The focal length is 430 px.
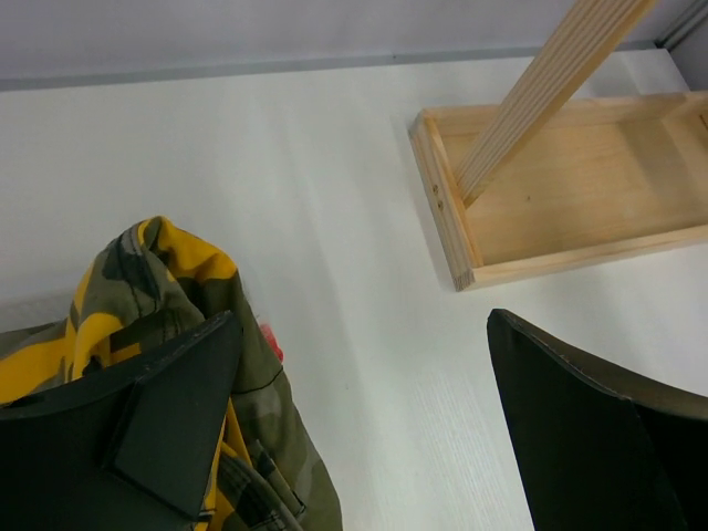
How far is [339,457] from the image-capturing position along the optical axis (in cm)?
45.0

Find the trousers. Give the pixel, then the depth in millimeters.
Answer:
[166,293], 183 millimeters

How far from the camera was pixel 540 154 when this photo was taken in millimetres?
640

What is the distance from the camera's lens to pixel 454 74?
665mm

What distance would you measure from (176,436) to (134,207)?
1.501 feet

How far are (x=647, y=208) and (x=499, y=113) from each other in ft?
1.233

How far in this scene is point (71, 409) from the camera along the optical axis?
0.067m

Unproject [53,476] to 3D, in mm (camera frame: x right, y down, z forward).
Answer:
(-45, 31, 63)

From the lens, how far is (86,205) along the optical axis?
48.0 cm

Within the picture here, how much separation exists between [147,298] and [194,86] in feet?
1.551

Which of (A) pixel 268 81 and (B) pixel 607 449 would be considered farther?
(A) pixel 268 81

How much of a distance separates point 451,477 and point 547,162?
45.6 cm

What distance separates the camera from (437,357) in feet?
1.667

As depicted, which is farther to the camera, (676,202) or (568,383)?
(676,202)

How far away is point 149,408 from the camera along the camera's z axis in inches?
3.49

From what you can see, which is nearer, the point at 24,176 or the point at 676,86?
the point at 24,176

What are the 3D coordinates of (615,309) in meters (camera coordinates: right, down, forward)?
(0.349, 0.059, 0.584)

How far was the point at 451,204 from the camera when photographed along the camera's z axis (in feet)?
1.714
